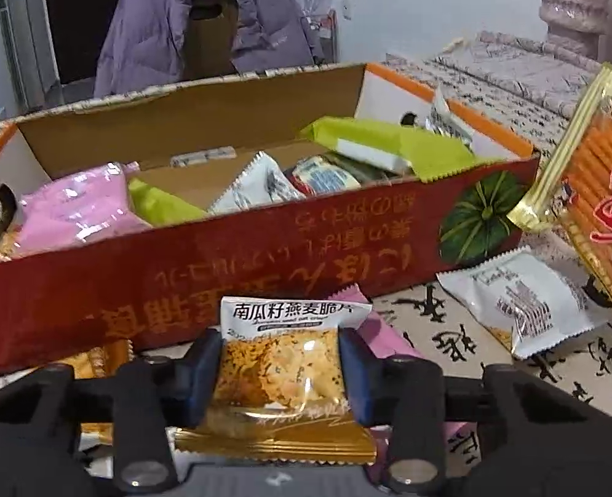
[request] Locate the red cardboard box and estimate the distance from the camera (meters). Write "n/a" for anything that's not in the picture.
[reply] (162, 285), 0.19 m
[request] Where in the image do you see a small oat crisp packet, and how far from the camera (in meters)? Write "n/a" for anything that's not in the picture.
[reply] (285, 371), 0.14 m
[request] Camera-to-point at (151, 118) range? Roughly is fine.
[reply] Approx. 0.36 m.
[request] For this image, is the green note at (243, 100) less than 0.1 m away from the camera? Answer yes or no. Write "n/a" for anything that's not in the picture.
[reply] n/a
[request] How far does the point at (364, 84) lie from the point of view of this shot? Roughly is fine.
[reply] Approx. 0.41 m.
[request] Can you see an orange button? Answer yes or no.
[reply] No.
[request] What is the depth value of the purple jacket at (146, 32)? Roughly is fine. Write "n/a" for anything that's not in the picture.
[reply] Approx. 1.04 m.
[request] Report the depth value at the white packet at (524, 303). Roughly is fine. Write "n/a" for anything that's not in the picture.
[reply] Approx. 0.20 m.
